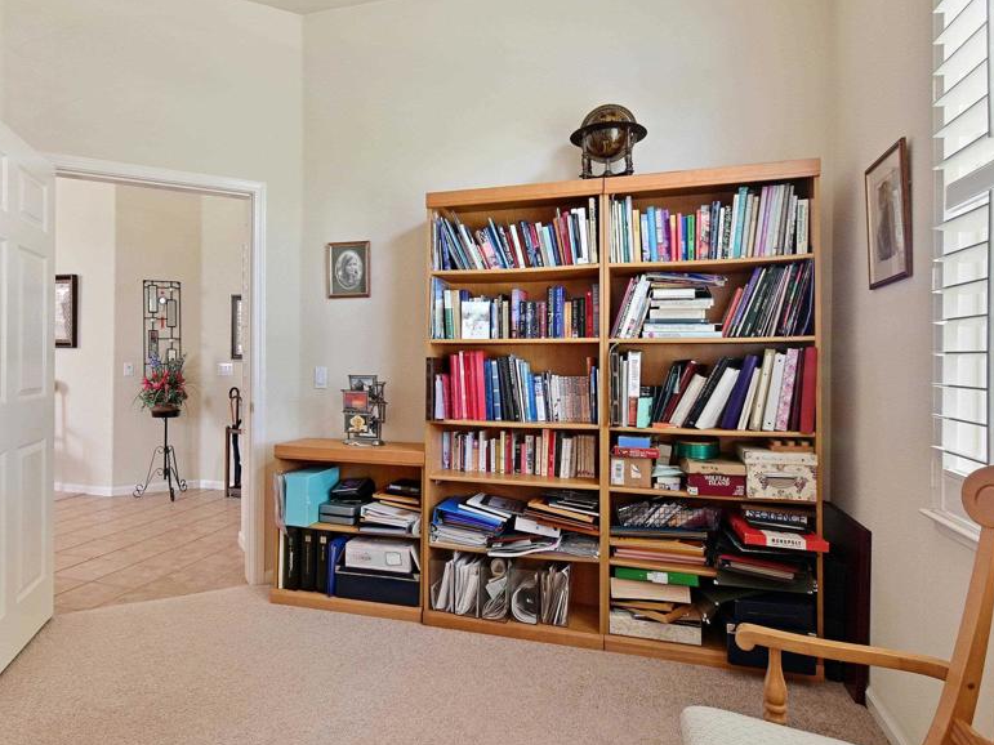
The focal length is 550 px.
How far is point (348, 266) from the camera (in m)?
2.845
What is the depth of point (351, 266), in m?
2.845
